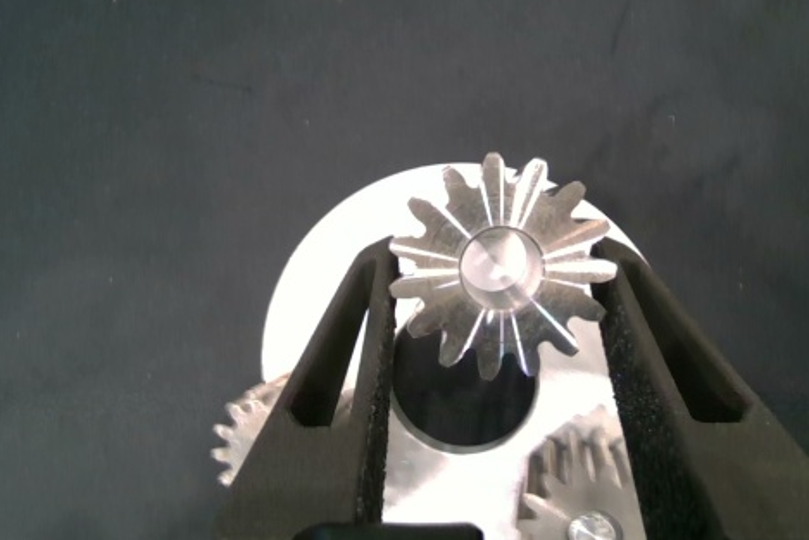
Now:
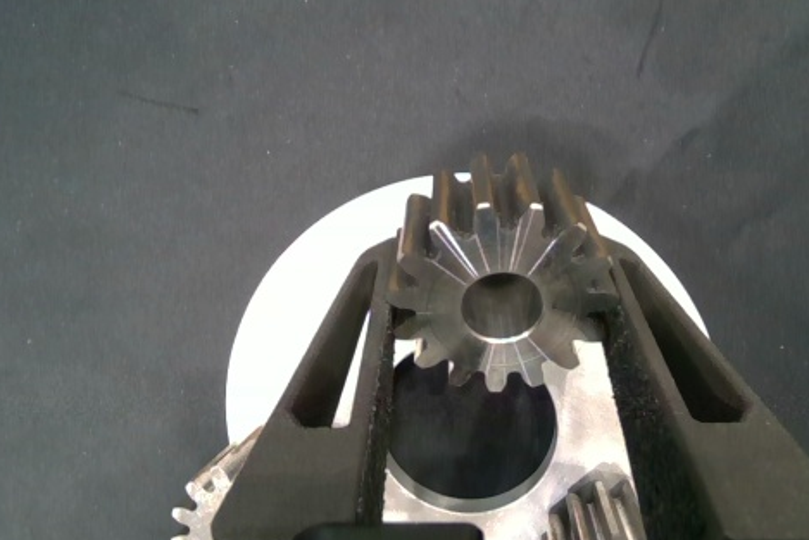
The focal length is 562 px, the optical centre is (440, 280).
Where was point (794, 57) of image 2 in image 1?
[745, 35]
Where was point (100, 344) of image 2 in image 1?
[166, 282]
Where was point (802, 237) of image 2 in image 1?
[757, 188]
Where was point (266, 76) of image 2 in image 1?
[307, 61]
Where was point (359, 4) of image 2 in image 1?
[382, 1]
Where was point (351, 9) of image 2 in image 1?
[375, 5]
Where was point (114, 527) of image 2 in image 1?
[170, 440]
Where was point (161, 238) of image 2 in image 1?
[218, 194]
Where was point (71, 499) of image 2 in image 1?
[137, 415]
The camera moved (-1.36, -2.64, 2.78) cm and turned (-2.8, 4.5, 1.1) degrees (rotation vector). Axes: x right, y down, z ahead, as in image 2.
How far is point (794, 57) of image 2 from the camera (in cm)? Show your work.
In image 1: (745, 35)
Lens distortion: small
Without the rotation = (745, 35) rotated by (2.8, -4.5, -1.1) degrees = (691, 6)
Shift in x = 691 - 794 = -103 px
Pixels from centre = 691 - 440 = 251 px
Depth = (focal length * move right - pixels from centre * move ahead) / shift = (562 * (-1.36) - 251 * 2.78) / (-103) = (-764.32 - 697.78) / (-103) = -1462.1 / (-103) = 14.2 cm
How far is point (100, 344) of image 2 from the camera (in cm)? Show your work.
In image 1: (166, 282)
Lens distortion: small
Without the rotation = (166, 282) rotated by (2.8, -4.5, -1.1) degrees = (109, 260)
Shift in y = 260 - 344 = -84 px
Pixels from centre = 260 - 280 = -20 px
Depth = (focal length * move down - pixels from centre * move ahead) / shift = (562 * (-2.64) - (-20) * 2.78) / (-84) = (-1483.68 - (-55.6)) / (-84) = -1428.08 / (-84) = 17.0 cm
